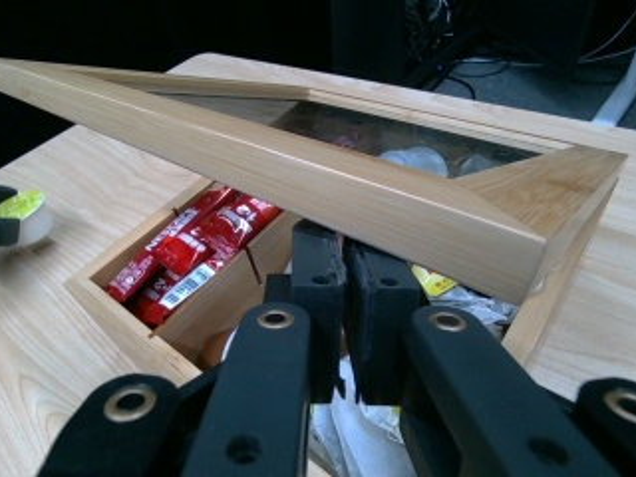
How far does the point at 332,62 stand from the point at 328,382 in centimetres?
175.9

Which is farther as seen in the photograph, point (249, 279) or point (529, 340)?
point (249, 279)

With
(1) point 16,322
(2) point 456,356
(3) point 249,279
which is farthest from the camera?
(1) point 16,322

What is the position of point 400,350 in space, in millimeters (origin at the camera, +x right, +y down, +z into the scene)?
(15, 20, 78)

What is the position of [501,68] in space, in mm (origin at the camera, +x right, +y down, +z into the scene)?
(753, -698, 1794)

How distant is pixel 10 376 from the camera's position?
0.971 feet

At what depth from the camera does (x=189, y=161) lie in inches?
4.75

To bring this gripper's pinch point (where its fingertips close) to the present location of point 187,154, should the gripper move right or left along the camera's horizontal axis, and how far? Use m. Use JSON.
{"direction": "left", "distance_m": 0.041}

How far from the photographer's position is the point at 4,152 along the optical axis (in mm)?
999

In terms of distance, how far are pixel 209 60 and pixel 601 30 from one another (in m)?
1.628

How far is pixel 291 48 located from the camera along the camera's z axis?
5.073ft

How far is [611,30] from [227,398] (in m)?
2.047

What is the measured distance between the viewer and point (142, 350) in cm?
20.8

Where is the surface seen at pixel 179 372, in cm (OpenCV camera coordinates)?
(-6.3, 6.1, 19.5)

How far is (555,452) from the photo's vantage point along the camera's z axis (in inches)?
1.93

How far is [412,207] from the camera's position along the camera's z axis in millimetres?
80

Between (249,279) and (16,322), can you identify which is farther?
(16,322)

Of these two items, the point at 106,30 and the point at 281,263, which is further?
the point at 106,30

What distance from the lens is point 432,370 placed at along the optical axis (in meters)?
0.064

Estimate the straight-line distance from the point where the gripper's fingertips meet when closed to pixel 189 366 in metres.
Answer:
0.116

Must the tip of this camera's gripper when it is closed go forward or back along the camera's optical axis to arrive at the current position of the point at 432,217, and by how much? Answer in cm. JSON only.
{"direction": "back", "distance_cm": 3.4}

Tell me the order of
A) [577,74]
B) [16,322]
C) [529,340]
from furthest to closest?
[577,74]
[16,322]
[529,340]

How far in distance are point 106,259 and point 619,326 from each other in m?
0.308

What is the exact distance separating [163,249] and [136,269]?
22 mm

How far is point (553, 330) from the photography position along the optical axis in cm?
26.5

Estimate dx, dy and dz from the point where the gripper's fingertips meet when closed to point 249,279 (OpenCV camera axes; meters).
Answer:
(-0.045, 0.018, 0.144)

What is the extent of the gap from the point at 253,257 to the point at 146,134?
12.7 centimetres
